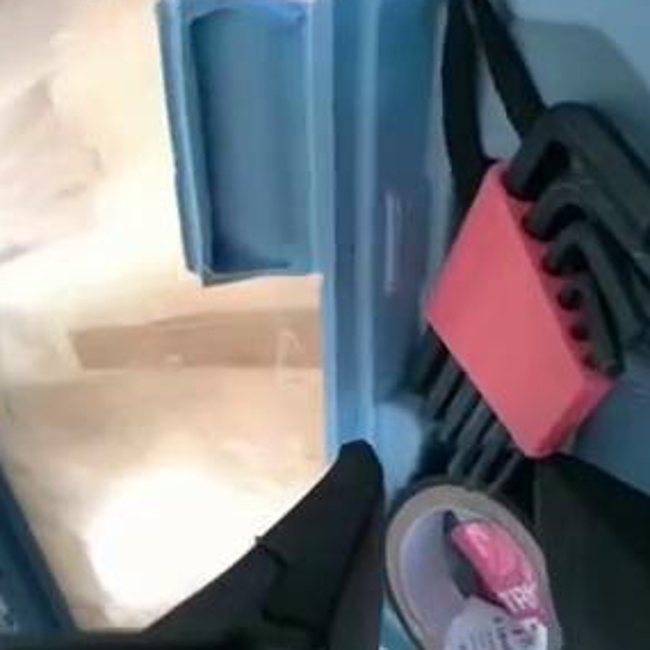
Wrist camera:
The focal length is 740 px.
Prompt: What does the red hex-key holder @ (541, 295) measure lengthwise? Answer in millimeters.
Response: I'd say 35 mm.

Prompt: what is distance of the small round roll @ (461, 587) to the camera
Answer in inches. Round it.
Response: Around 5 in.

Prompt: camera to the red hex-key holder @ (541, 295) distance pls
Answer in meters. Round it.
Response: 0.10 m.

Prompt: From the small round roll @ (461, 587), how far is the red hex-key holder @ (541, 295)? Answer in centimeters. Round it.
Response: Close to 6 cm.

